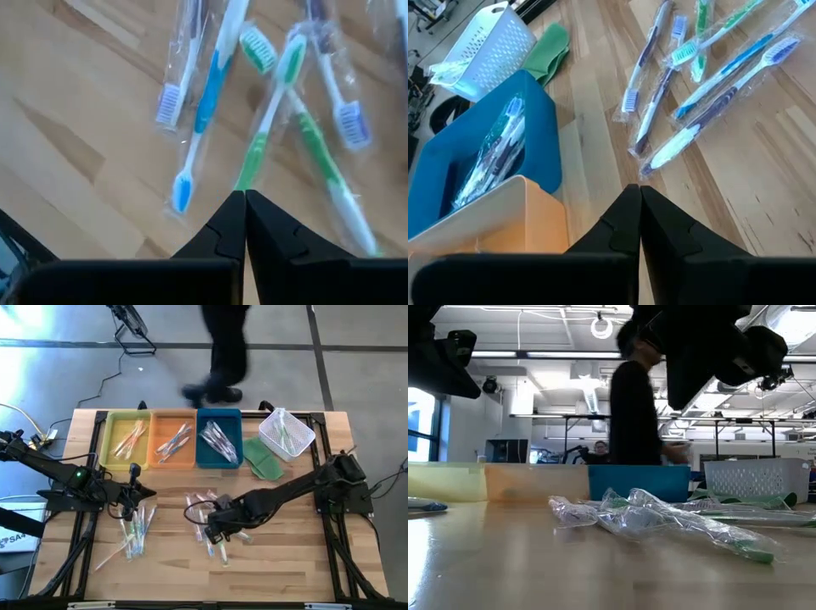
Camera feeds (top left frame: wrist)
For this photo, is pixel (322,118) or pixel (66,159) closer to the camera? Answer: Pixel (322,118)
Is the gap between the camera and pixel (156,207) smaller than 20 in? Answer yes or no. Answer: Yes
What is the distance between the camera and pixel (46,217), in inches? Answer: 11.2 in
Quick one: depth of pixel (358,178), in inches? Answer: 6.9 in
How far into the scene is pixel (397,250), counting from the camera, in inches? Answer: 6.9 in
